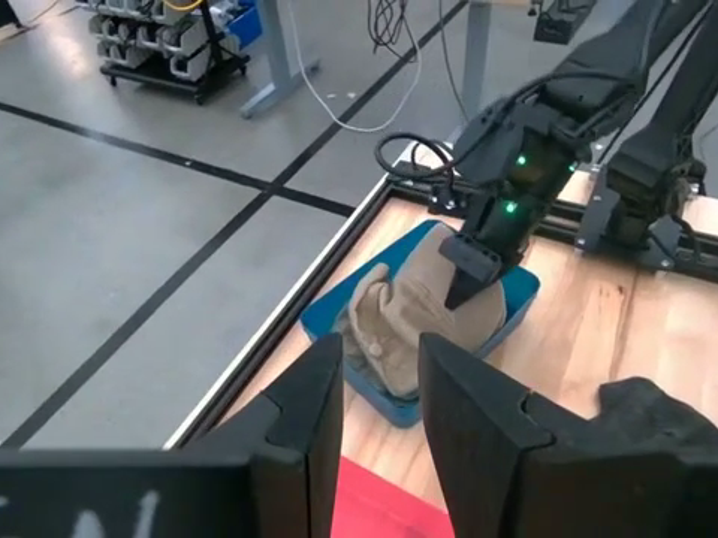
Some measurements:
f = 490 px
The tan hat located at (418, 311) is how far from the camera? roughly 522 mm
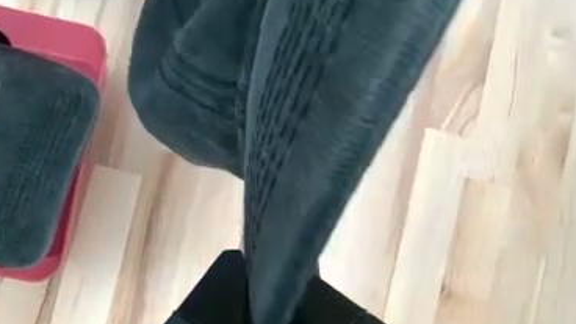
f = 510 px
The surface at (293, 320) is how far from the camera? roughly 79 mm
